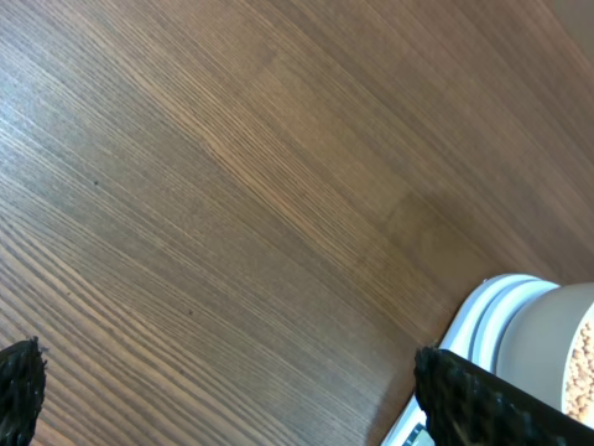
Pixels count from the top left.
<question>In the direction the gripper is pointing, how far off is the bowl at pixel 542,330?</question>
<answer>Looks like 15.6 cm.</answer>
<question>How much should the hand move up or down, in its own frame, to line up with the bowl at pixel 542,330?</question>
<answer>The gripper should go 12.4 cm down.</answer>
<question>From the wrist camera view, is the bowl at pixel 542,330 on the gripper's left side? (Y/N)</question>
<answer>N.</answer>
